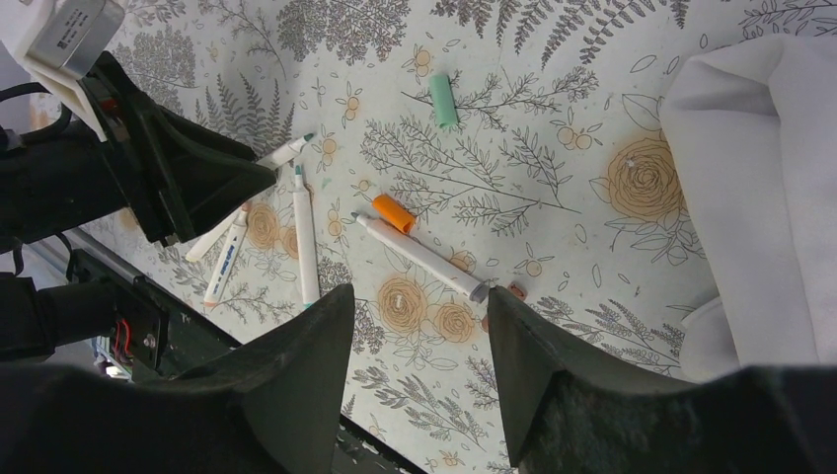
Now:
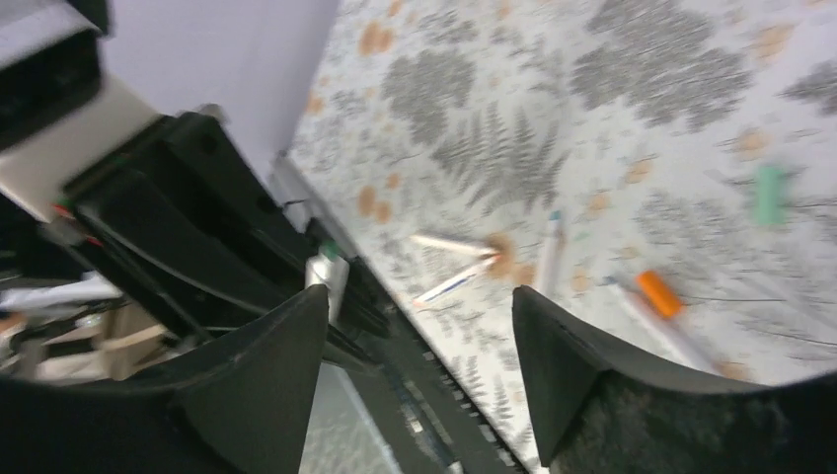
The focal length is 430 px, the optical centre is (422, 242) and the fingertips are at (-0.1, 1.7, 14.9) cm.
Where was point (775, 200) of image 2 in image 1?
[452, 103]
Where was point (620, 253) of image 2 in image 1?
[358, 187]
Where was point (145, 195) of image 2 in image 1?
out of view
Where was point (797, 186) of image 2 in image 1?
[459, 88]
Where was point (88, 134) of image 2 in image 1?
out of view
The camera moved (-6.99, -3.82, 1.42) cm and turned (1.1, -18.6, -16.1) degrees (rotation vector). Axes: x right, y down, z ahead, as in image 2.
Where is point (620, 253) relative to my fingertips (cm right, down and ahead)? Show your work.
Same point in image 1: (358, 187)
Lens distortion: small
Without the rotation = (358, 187) rotated by (-1.1, 18.6, 16.1) degrees = (514, 199)
Parallax in x = 514 − 620 = -106 px
Pixels from centre = 514 − 422 = 92 px
Depth = (focal length × move right − pixels from centre × move ahead) / parallax = (430 × (-6.99) − 92 × 1.42) / (-106) = (-3005.7 − 130.64) / (-106) = -3136.34 / (-106) = 29.6 cm
Right of the camera = (x − centre x) × depth / focal length = (620 − 422) × 29.6 / 430 = 13.6 cm
Down from the camera = (y − centre y) × depth / focal length = (253 − 242) × 29.6 / 430 = 0.8 cm
Offset = (right, down, depth) − fingertips = (13.6, 0.8, 29.6) − (-0.1, 1.7, 14.9) = (13.7, -0.9, 14.7) cm
If I closed now, would that point be between the fingertips? no
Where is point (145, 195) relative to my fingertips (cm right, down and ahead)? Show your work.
Same point in image 1: out of view, so can't triangulate
Depth ≈ 15.2 cm
Right of the camera = (x − centre x) × depth / focal length = (145 − 422) × 15.2 / 430 = -9.8 cm
Down from the camera = (y − centre y) × depth / focal length = (195 − 242) × 15.2 / 430 = -1.7 cm
Offset = (right, down, depth) − fingertips = (-9.8, -1.7, 15.2) − (-0.1, 1.7, 14.9) = (-9.7, -3.4, 0.3) cm
If I closed now, would that point be between the fingertips? no
